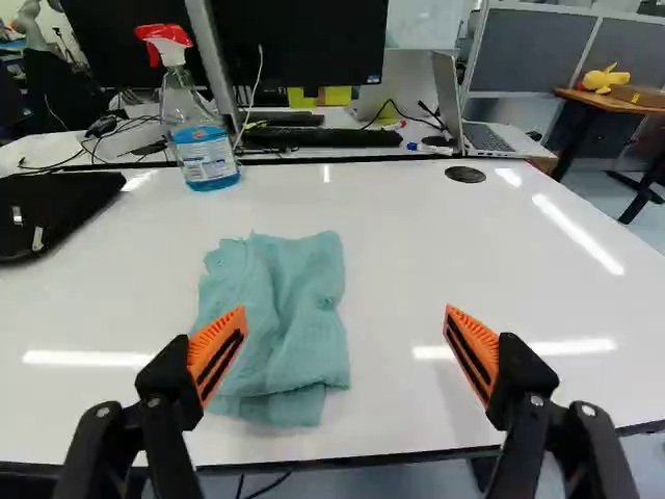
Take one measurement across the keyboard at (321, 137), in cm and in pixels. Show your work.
Real span ≈ 43.7 cm
Opposite edges: (243, 137), (401, 137)
Apparent span = 401 − 243 = 158 px
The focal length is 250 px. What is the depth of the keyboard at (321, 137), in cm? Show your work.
Depth = focal length × real span / apparent span = 250 × 43.7 / 158 = 69.1 cm
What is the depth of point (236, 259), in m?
0.317
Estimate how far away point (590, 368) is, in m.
0.239
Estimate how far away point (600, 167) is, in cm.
234.3
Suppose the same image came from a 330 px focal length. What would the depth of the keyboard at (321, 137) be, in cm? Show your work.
Depth = focal length × real span / apparent span = 330 × 43.7 / 158 = 91.3 cm
